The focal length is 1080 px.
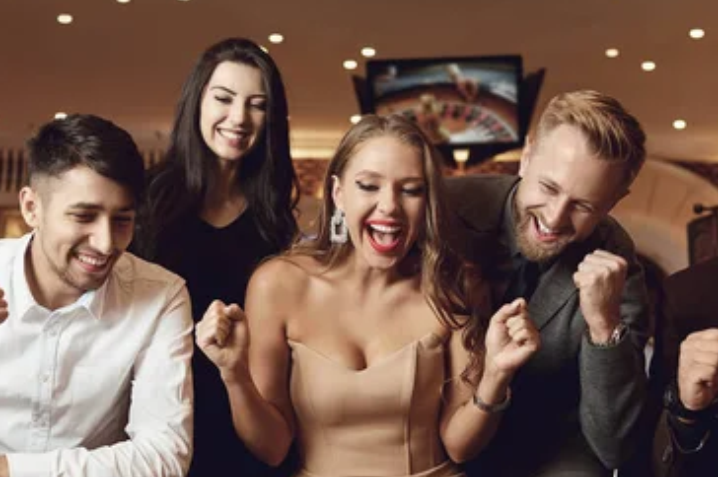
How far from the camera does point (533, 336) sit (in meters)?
2.13

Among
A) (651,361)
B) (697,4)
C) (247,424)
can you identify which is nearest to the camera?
(247,424)

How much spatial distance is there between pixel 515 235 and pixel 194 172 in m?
0.92

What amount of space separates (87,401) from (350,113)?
7.43m

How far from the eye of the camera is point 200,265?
2873mm

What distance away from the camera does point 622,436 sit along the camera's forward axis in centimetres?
236

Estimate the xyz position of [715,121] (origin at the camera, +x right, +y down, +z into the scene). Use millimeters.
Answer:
(3205, -1056, 9605)

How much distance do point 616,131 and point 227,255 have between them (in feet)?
3.57

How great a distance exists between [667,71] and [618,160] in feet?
19.9

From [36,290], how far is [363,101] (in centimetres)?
484

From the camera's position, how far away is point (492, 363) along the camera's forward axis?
2199mm

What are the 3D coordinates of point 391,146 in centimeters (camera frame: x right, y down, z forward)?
(7, -20, 236)

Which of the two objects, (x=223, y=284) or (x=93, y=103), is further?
(x=93, y=103)

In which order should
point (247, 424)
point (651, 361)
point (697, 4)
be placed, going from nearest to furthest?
1. point (247, 424)
2. point (651, 361)
3. point (697, 4)

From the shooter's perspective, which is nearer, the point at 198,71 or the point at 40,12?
the point at 198,71

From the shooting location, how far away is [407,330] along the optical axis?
2.40 metres

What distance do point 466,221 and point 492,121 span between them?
13.7 feet

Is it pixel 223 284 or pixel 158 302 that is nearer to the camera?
pixel 158 302

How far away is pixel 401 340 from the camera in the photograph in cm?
239

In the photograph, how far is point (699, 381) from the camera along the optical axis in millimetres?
2205

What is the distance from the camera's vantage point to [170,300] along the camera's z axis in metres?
2.45

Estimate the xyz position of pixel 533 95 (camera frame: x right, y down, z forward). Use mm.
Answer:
(1108, -908, 6790)

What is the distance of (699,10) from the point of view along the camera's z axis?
672 centimetres
